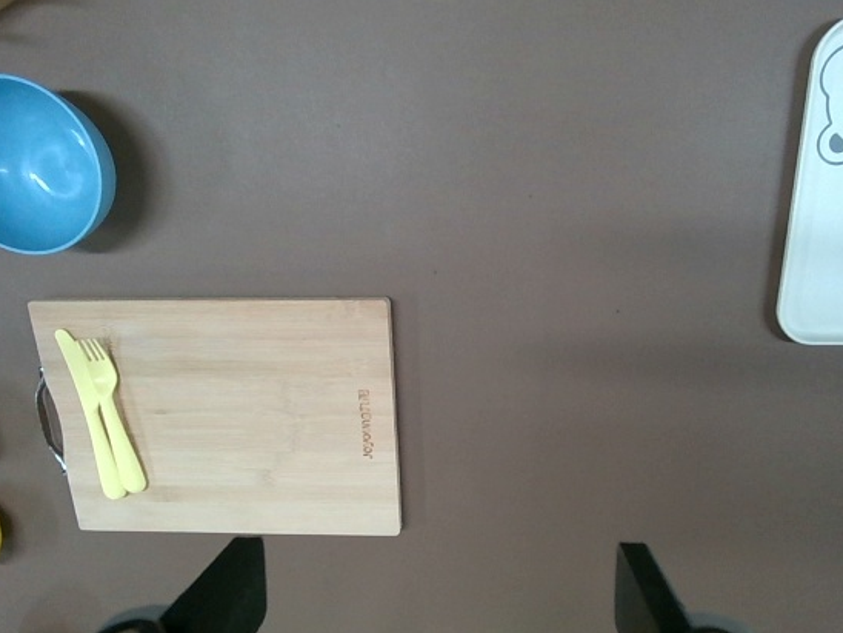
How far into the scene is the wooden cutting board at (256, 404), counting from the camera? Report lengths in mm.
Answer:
559 millimetres
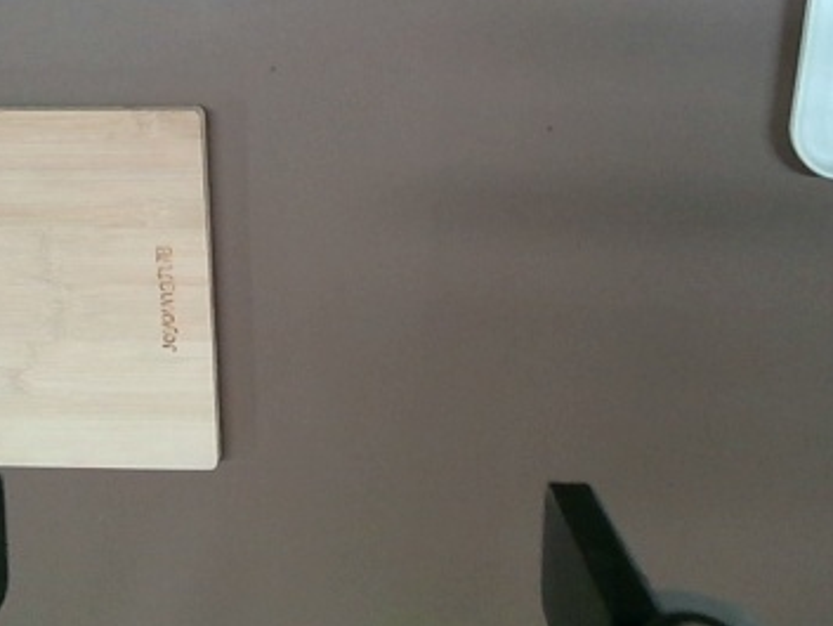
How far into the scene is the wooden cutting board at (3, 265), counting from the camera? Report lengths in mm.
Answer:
563 millimetres
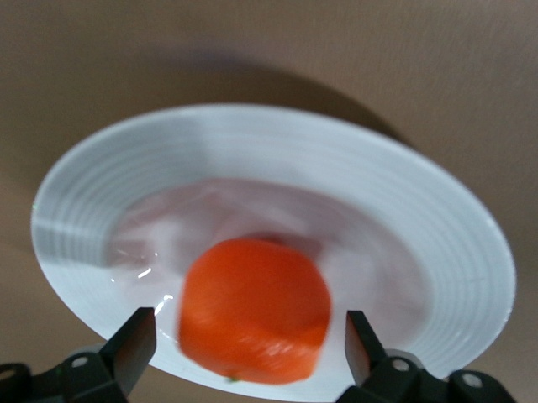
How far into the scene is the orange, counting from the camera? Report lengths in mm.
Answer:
127 millimetres
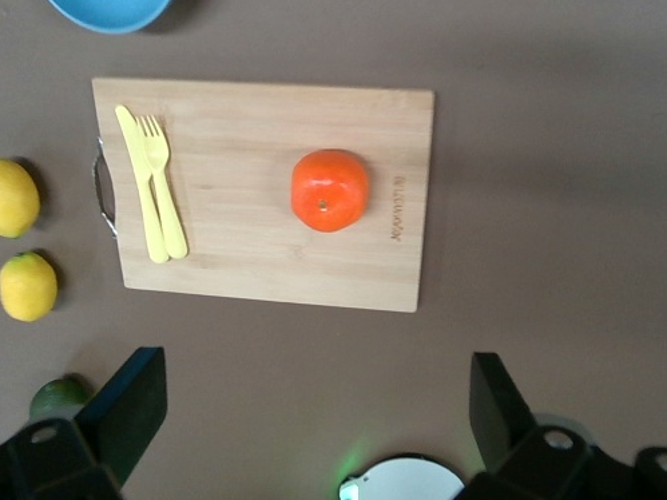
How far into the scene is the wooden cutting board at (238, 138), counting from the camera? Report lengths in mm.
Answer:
509 millimetres
